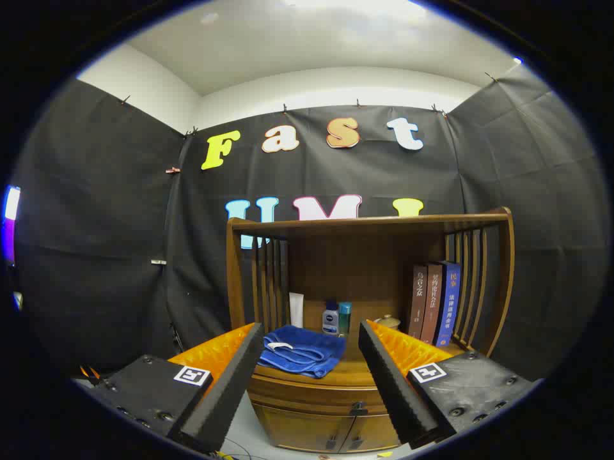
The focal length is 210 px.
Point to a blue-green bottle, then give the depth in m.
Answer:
(345, 317), 0.566 m

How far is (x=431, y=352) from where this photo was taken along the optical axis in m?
0.077

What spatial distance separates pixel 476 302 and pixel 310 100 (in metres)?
1.969

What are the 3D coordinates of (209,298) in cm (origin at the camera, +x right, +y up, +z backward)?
(-60.5, -48.0, -113.0)

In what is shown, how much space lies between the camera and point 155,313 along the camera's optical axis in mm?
940

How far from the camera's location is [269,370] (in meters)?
0.355

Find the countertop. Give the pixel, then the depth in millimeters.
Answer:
(354,369), 369 millimeters

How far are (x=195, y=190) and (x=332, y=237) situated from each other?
1.060 meters

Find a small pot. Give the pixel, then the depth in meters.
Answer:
(387, 321), 0.529 meters

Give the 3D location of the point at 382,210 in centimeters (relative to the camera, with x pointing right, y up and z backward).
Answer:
(41.9, 12.7, -110.6)

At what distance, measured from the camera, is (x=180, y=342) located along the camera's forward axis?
3.409 feet

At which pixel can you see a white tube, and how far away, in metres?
[296,309], 0.602 metres

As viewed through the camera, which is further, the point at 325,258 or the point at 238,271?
the point at 325,258

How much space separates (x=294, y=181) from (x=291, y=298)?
2.829 ft

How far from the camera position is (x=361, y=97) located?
56.74 inches

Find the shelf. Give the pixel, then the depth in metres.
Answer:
(369, 223), 0.340 metres

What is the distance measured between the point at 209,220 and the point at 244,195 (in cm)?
28.4

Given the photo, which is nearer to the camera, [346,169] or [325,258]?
[325,258]

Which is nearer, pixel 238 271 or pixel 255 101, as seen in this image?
pixel 238 271

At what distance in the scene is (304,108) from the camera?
144.6cm

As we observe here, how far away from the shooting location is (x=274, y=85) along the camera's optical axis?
1.731 meters

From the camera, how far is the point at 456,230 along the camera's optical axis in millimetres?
445

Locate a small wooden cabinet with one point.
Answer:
(318,415)
